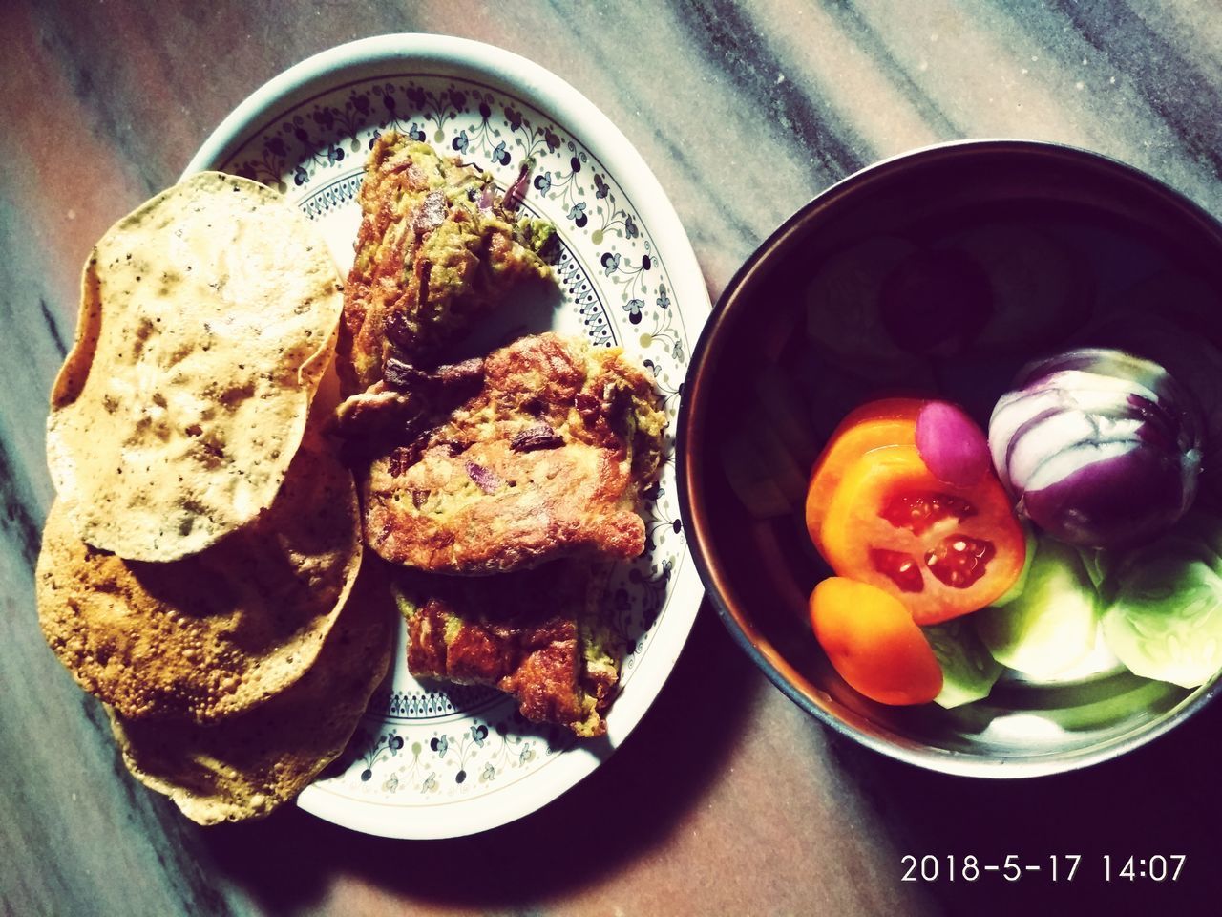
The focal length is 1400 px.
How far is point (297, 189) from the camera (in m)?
0.518
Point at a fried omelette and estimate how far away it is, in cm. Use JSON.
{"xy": [520, 462], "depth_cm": 47.5}
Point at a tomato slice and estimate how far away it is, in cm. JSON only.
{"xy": [923, 536], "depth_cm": 42.4}
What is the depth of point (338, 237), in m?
0.514
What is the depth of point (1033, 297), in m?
0.421
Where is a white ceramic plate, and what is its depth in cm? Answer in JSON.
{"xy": [600, 298], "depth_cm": 48.5}
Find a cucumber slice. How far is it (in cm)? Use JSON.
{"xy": [1045, 616], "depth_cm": 42.5}
